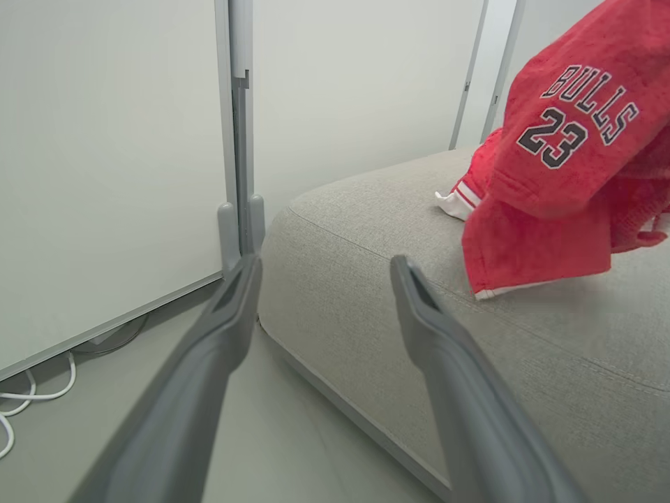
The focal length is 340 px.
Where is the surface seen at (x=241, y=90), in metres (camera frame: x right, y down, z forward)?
(-0.179, -0.309, 0.642)

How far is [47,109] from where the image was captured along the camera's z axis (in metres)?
0.435

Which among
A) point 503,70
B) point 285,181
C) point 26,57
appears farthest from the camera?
point 503,70

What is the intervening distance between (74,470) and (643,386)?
677mm

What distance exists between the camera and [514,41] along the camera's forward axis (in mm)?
1198

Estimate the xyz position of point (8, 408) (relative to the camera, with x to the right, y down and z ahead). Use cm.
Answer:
(-53.1, 25.6, 53.6)

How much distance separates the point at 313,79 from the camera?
761mm

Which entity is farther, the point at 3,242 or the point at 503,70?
the point at 503,70

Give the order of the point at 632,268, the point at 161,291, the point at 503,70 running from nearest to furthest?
the point at 632,268
the point at 161,291
the point at 503,70

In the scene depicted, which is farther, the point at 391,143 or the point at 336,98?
the point at 391,143

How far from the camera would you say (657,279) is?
0.341 m

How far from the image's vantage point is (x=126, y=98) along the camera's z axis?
1.651ft

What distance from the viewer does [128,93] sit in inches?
19.75

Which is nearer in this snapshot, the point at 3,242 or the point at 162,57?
the point at 3,242

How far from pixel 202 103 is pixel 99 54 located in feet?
0.556

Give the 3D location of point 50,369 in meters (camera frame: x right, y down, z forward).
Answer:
(-0.515, 0.215, 0.606)

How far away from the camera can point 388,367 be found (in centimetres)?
38.8

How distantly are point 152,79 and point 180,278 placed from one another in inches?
14.80

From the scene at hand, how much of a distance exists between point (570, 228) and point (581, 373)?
0.118 meters

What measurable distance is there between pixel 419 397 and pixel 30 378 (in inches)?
26.02

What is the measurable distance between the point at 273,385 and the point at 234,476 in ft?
0.519

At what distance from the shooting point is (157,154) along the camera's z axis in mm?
569

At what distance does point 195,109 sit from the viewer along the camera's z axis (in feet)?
1.934
